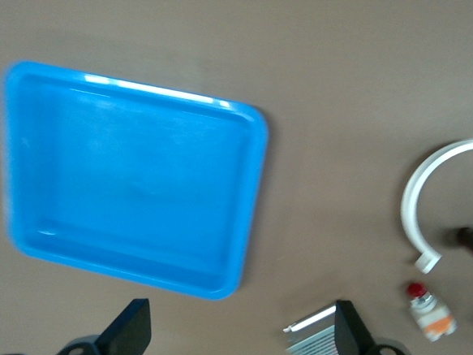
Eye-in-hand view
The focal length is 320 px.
Operator: The white curved clip doesn't move. Which way, right or left, does the blue tray seen at (132, 178) need to travel in the image to reach it?
Robot: Right
Operator: To place the white curved clip at the blue tray seen at (132, 178), would a person move it down or up in the picture?
Robot: Up
